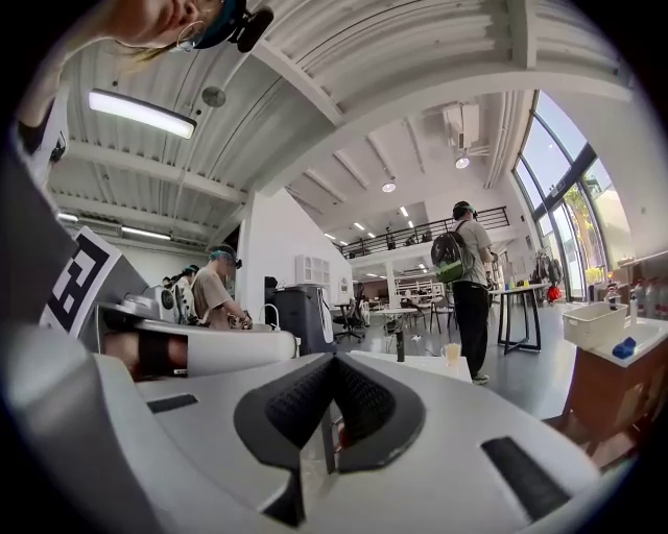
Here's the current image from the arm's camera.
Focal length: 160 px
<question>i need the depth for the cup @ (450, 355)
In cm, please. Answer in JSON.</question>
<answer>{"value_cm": 62}</answer>
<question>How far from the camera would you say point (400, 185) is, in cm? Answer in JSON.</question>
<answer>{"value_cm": 657}</answer>
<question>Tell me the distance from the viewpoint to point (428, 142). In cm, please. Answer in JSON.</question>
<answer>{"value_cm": 427}</answer>
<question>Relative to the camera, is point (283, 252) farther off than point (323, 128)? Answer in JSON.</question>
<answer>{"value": true}</answer>
